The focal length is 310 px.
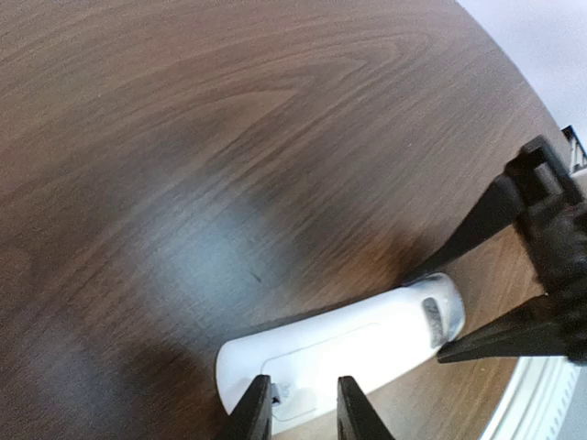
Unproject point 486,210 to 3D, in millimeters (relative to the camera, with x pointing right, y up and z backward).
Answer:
(84, 9, -123)

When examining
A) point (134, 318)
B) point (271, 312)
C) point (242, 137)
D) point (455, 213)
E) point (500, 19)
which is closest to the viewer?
point (134, 318)

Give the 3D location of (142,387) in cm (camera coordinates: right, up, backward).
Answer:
(-6.9, -6.9, -11.0)

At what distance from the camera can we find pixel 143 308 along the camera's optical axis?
121mm

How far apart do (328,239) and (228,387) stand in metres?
0.090

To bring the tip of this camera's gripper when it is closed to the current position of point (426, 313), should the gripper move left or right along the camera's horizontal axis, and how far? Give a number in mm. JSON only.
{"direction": "right", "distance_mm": 64}

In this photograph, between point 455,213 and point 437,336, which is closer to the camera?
point 437,336

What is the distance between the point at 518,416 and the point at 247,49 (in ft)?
1.157

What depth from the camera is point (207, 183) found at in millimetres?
149

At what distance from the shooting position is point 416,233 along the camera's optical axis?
0.187 metres

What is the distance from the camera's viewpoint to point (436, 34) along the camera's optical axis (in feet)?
0.995

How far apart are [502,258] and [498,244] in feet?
0.039

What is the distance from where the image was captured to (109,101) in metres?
0.141

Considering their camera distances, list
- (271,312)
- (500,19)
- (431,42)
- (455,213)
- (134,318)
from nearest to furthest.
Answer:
1. (134,318)
2. (271,312)
3. (455,213)
4. (431,42)
5. (500,19)

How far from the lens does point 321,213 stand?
167 millimetres

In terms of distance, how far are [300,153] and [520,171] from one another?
11.9 centimetres

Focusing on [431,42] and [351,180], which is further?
[431,42]

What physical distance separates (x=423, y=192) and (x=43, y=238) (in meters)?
0.227

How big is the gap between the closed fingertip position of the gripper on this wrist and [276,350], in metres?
0.030

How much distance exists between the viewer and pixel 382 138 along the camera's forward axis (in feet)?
0.662

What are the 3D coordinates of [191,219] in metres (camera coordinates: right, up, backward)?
(-0.052, 0.005, -0.141)

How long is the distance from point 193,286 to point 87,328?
5.4cm

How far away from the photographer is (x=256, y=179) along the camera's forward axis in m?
0.159

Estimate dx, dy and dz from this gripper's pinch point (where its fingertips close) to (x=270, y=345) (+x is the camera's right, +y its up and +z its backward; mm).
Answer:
(-14, 4, -30)

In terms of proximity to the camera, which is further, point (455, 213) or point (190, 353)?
point (455, 213)

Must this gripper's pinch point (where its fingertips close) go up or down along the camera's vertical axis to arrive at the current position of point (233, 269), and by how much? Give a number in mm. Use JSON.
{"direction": "up", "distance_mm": 34}

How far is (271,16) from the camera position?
0.206 meters
